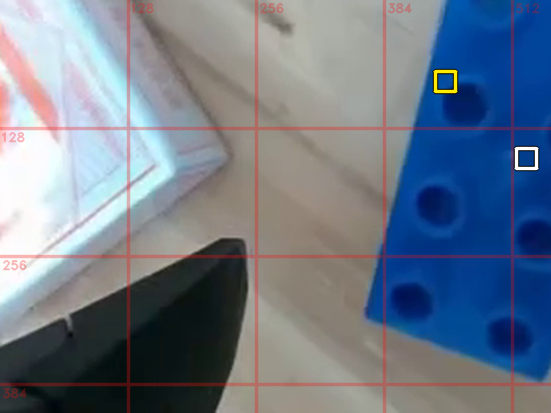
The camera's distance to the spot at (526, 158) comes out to 0.09 m.
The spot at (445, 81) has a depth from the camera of 0.09 m.
